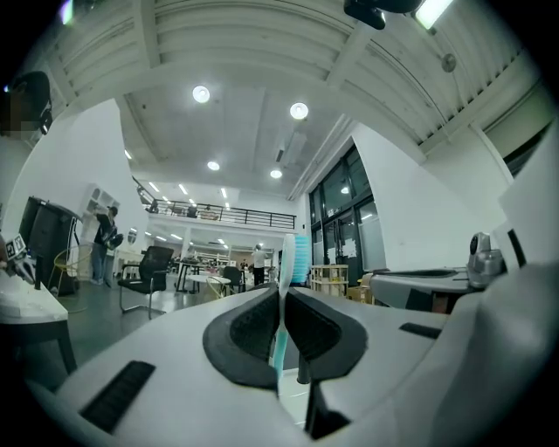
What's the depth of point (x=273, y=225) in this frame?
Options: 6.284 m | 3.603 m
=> 6.284 m
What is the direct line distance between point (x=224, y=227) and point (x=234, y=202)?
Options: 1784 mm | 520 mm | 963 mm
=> 1784 mm
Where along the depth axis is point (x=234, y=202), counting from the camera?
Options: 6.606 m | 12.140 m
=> 6.606 m
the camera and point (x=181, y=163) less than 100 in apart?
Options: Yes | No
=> No
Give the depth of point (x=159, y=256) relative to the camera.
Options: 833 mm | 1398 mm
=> 1398 mm
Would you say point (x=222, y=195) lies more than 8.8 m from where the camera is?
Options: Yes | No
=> No
